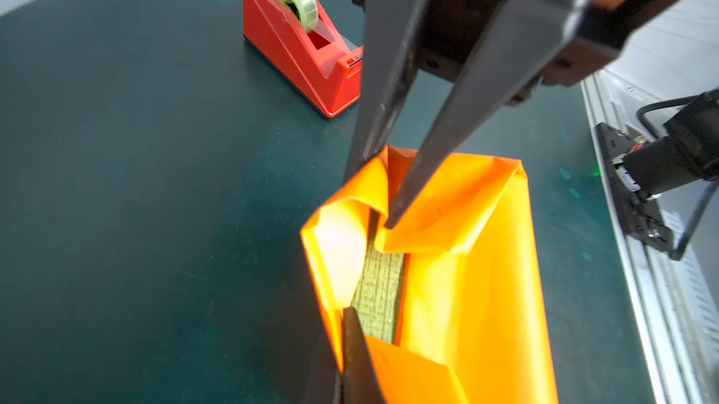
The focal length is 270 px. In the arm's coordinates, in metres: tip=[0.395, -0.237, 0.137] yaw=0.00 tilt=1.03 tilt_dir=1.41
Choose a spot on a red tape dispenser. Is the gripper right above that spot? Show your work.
Red tape dispenser: at (301, 41)
Where the gripper would land: (298, 340)
Gap right in the image ≈ -0.022 m
Gap up in the image ≈ 0.242 m
Image right, in the arm's axes = (cos(yaw), sin(yaw)) = (cos(0.00), sin(0.00)) = (1.000, 0.000)
Image up, in the arm's axes = (-sin(yaw), cos(yaw)) = (0.000, 1.000)
Move = gap right × image right + gap up × image up = -0.022 × (1.000, 0.000) + 0.242 × (0.000, 1.000) = (-0.022, 0.242) m
Goal = tip + move = (0.395, -0.237) + (-0.022, 0.242) = (0.373, 0.005) m
Length of the move = √((-0.022)² + 0.242²) = 0.243 m
Lined up (within 0.02 m)? 0.243 ≥ 0.02, so no
